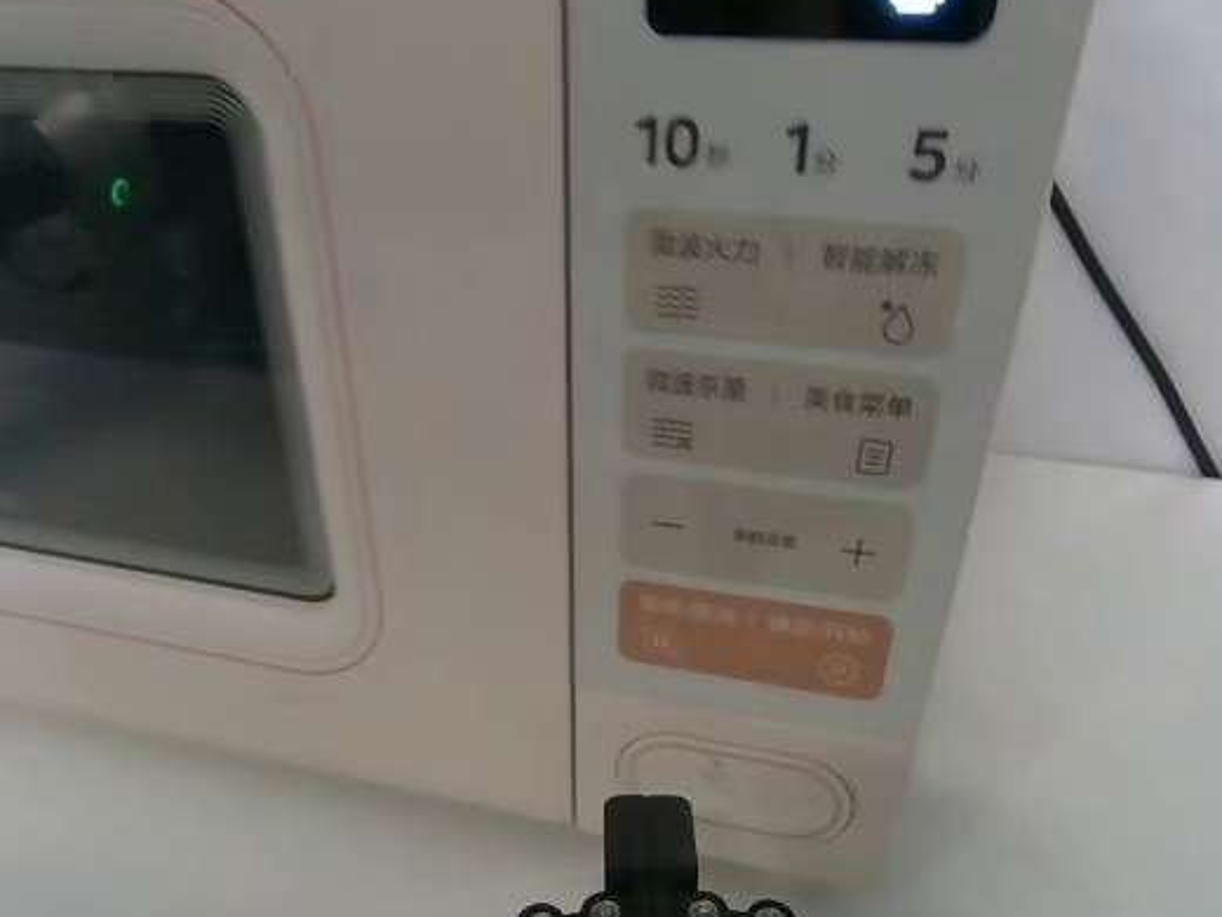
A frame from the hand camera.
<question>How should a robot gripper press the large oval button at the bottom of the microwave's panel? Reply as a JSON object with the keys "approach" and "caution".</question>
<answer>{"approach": "Close the gripper and push the middle of the button straight in", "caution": "Press gently so the microwave doesn't slide, and keep clear of the door in case it swings open"}</answer>
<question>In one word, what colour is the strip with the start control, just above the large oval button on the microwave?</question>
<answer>Orange</answer>
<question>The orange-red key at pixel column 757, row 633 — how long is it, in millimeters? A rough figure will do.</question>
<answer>59mm</answer>
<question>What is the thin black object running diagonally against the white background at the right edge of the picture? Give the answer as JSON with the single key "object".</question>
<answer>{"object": "cable"}</answer>
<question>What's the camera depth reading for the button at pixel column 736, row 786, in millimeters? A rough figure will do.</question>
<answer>231mm</answer>
